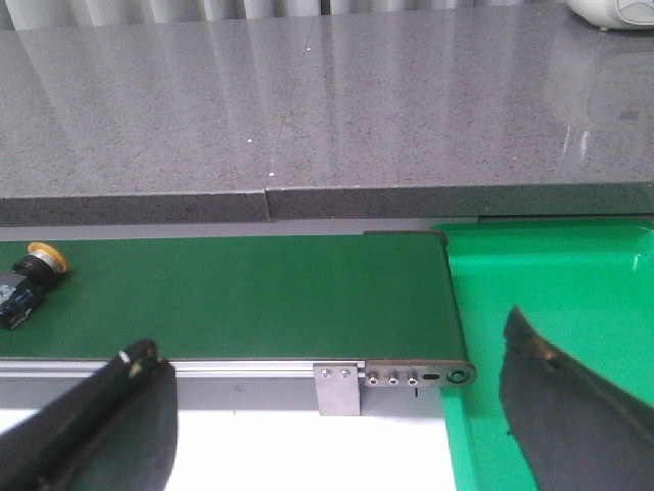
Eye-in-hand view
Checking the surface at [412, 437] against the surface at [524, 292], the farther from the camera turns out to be the surface at [524, 292].
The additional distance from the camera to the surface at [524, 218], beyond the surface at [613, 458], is 462 mm.
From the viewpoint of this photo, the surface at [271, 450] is 402 mm away.
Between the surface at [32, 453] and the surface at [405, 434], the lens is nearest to the surface at [32, 453].
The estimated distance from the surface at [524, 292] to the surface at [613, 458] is 468 mm.
